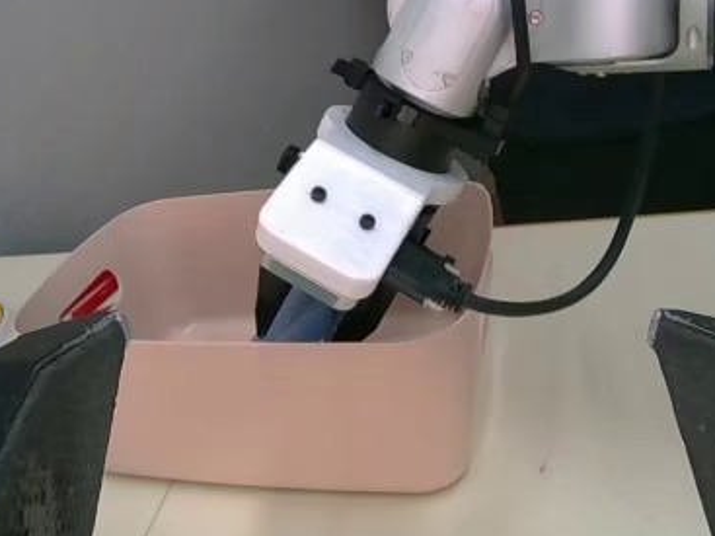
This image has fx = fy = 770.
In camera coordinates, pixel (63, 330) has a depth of 9 cm.
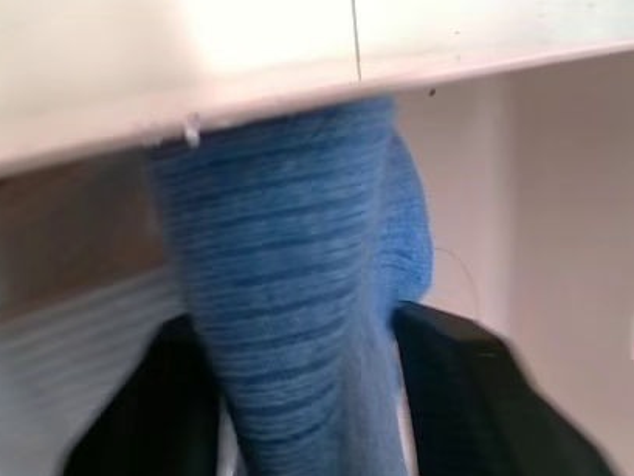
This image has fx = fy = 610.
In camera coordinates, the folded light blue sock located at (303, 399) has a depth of 7 cm.
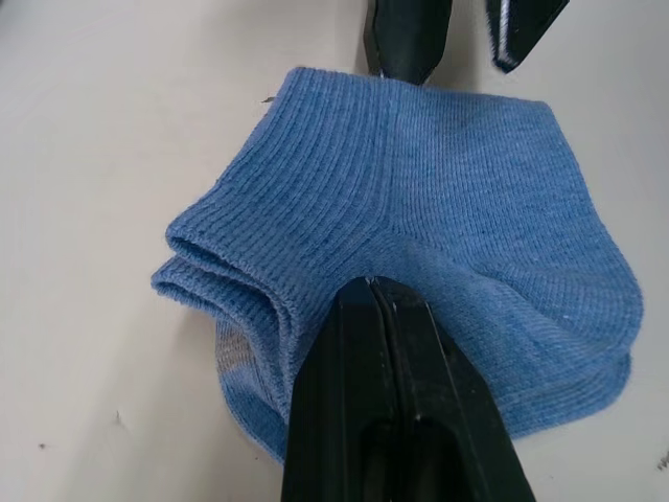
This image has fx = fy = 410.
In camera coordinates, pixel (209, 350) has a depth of 10 cm.
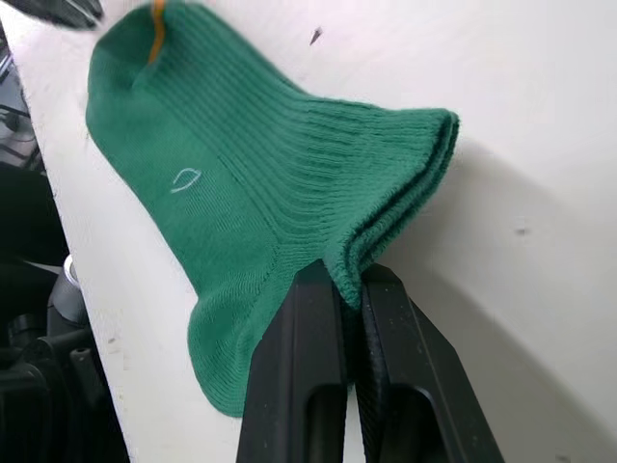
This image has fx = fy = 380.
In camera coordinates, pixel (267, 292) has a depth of 12 cm.
